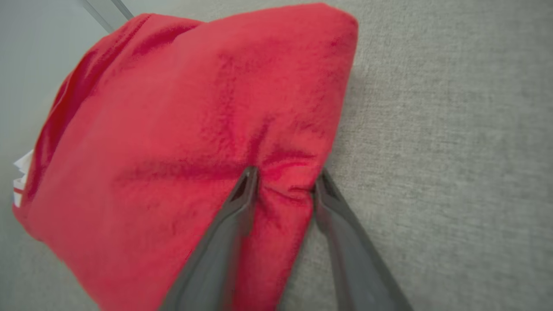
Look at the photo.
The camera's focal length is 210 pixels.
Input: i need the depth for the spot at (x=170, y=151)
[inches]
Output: 4.2 inches
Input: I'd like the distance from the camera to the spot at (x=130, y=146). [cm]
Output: 11.6 centimetres
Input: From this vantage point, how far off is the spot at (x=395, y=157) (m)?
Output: 0.086 metres
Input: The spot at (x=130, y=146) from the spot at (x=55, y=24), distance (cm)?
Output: 108.5 centimetres
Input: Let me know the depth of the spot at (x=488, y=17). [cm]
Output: 10.7 centimetres
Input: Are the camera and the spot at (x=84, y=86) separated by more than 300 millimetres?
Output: no
